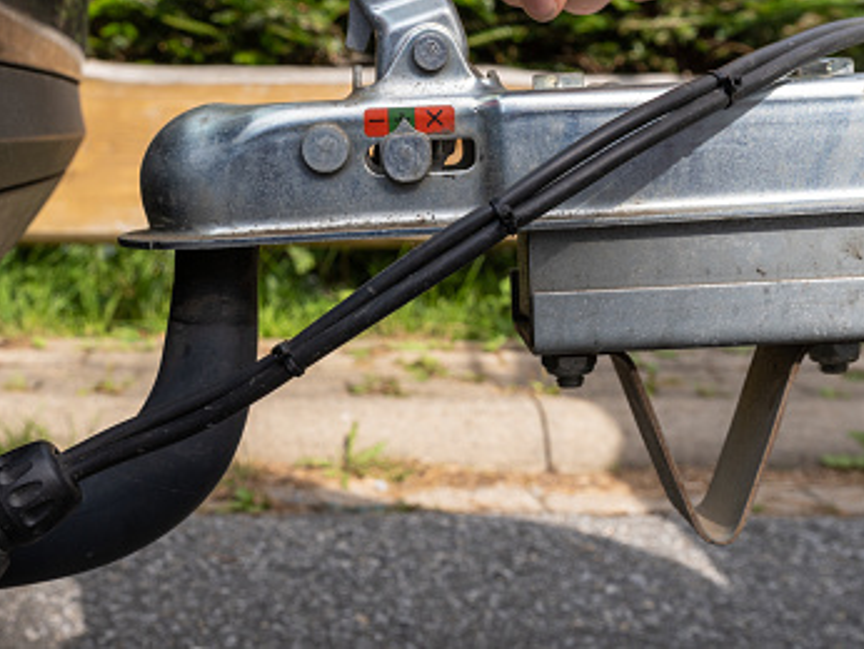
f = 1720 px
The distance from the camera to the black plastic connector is 61 cm.
